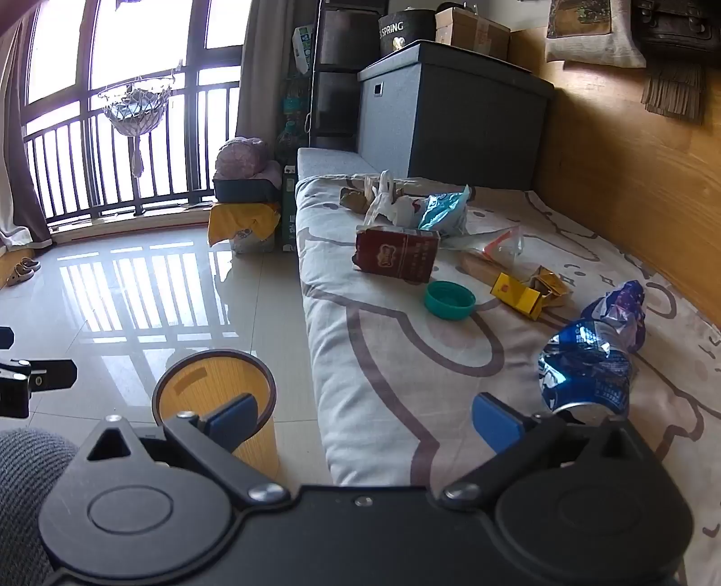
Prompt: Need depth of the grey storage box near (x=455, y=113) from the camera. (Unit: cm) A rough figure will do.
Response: 63 centimetres

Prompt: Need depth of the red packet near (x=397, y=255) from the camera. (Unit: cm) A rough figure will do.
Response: 34 centimetres

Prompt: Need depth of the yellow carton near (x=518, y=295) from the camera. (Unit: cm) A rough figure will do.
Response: 32 centimetres

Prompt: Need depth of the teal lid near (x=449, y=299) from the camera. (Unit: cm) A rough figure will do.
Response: 33 centimetres

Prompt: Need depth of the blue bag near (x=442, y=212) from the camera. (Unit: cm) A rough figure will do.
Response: 42 centimetres

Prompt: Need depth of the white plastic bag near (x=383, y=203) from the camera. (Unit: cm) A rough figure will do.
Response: 47 centimetres

